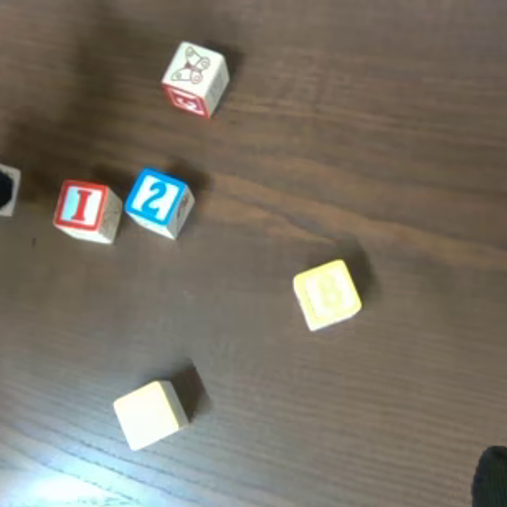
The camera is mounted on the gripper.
gripper opening for the red-and-white block located at (86, 220): 39mm
gripper opening for the cube located at (329, 298): 30mm
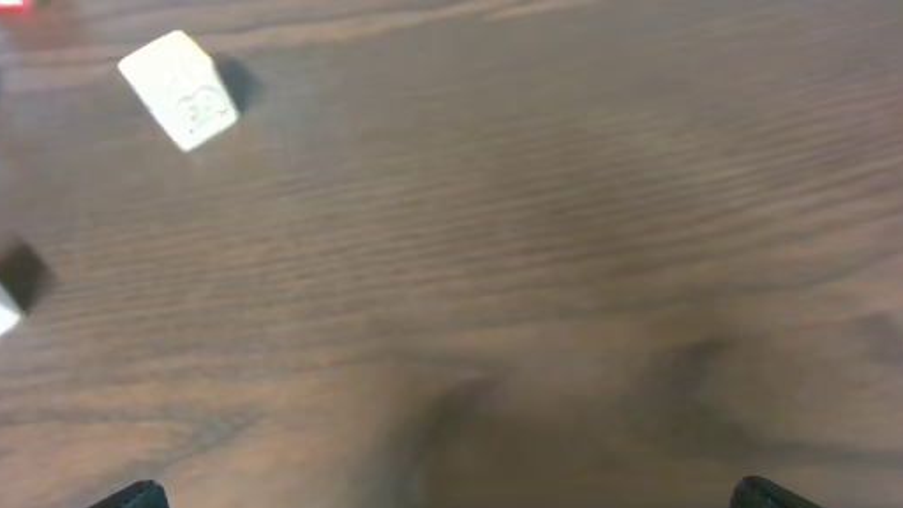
gripper opening for the block located at (170, 71): 32mm
